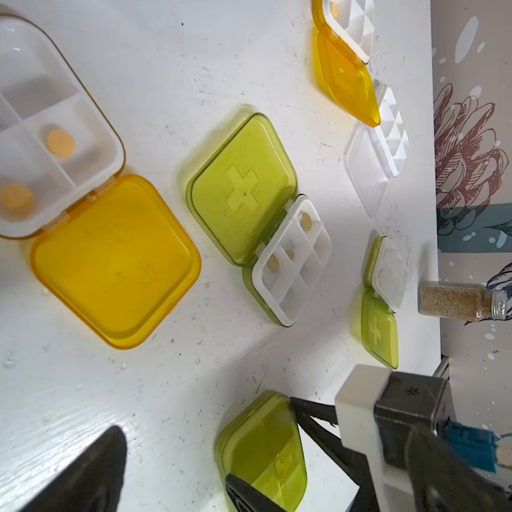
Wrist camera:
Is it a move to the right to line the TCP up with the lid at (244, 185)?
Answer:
no
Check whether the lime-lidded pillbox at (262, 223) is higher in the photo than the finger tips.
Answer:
yes
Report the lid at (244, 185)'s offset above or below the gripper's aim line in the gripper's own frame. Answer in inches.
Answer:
1.3 up
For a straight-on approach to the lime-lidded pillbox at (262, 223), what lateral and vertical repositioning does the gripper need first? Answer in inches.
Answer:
0.1 left, 0.2 up
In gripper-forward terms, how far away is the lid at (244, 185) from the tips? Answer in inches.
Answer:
6.7
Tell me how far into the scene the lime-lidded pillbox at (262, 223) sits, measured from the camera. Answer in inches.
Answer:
9.8
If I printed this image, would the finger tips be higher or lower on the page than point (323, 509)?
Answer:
higher
